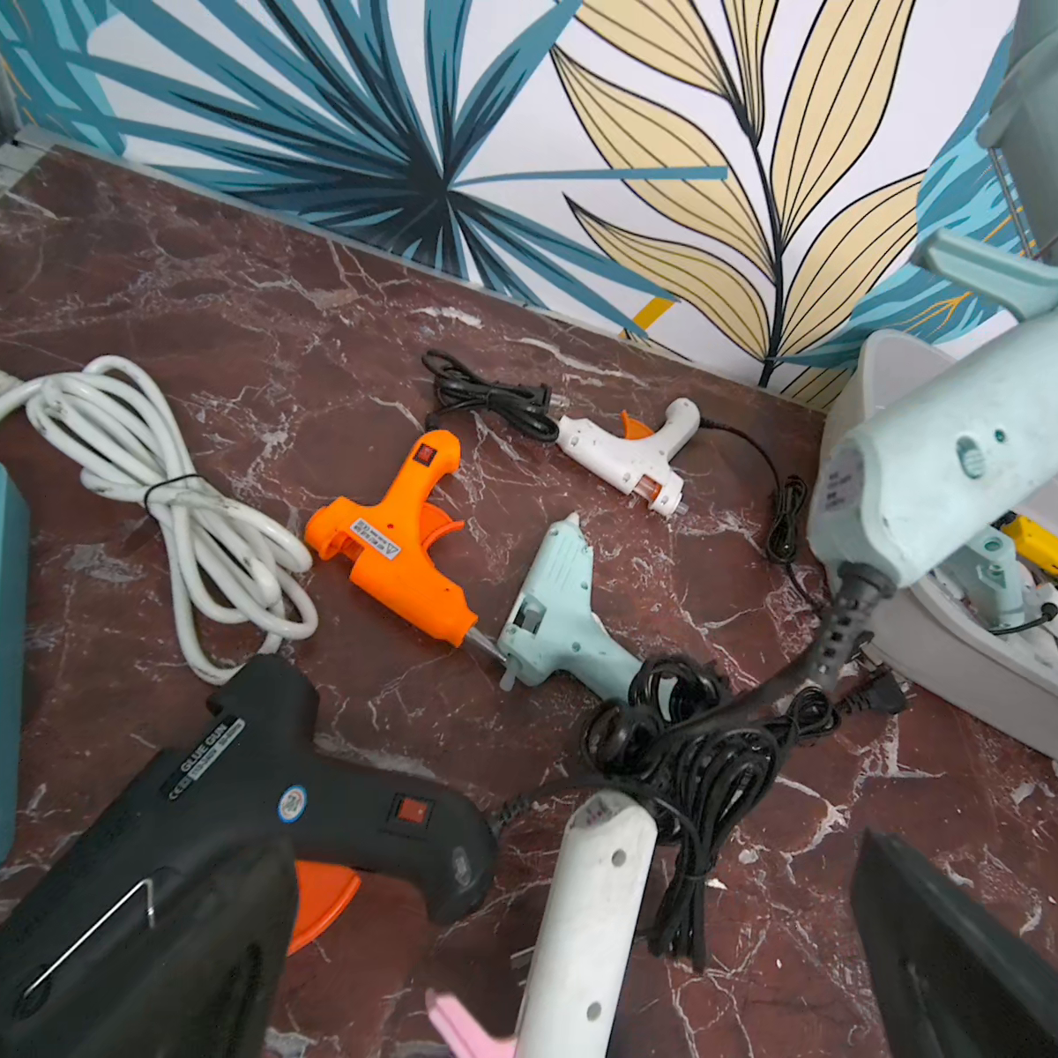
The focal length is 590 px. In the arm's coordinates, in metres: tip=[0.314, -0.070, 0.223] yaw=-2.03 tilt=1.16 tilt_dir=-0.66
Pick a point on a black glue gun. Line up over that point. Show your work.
Black glue gun: at (317, 804)
Spot straight below the gripper: (370, 954)
Offset right in the image ~ -0.035 m
Offset up in the image ~ 0.039 m
Image right, in the arm's axes = (cos(yaw), sin(yaw)) = (cos(-2.03), sin(-2.03)) = (-0.443, -0.896)
Image up, in the arm's axes = (-sin(yaw), cos(yaw)) = (0.896, -0.443)
Move = offset right * image right + offset up * image up = -0.035 * (-0.443, -0.896) + 0.039 * (0.896, -0.443) = (0.050, 0.014) m
Goal = tip + move = (0.314, -0.070) + (0.050, 0.014) = (0.364, -0.056) m
Distance to move = sqrt(0.050**2 + 0.014**2) = 0.052 m
Lined up to begin with (within 0.02 m)? 0.052 >= 0.02, so no
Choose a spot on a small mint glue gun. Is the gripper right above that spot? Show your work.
Small mint glue gun: at (564, 616)
Spot straight below the gripper: (370, 954)
Offset right in the image ~ 0.074 m
Offset up in the image ~ 0.150 m
Image right, in the arm's axes = (cos(yaw), sin(yaw)) = (cos(-2.03), sin(-2.03)) = (-0.443, -0.896)
Image up, in the arm's axes = (-sin(yaw), cos(yaw)) = (0.896, -0.443)
Move = offset right * image right + offset up * image up = 0.074 * (-0.443, -0.896) + 0.150 * (0.896, -0.443) = (0.102, -0.133) m
Goal = tip + move = (0.314, -0.070) + (0.102, -0.133) = (0.416, -0.203) m
Distance to move = sqrt(0.102**2 + (-0.133)**2) = 0.168 m
Lined up (within 0.02 m)? 0.168 >= 0.02, so no
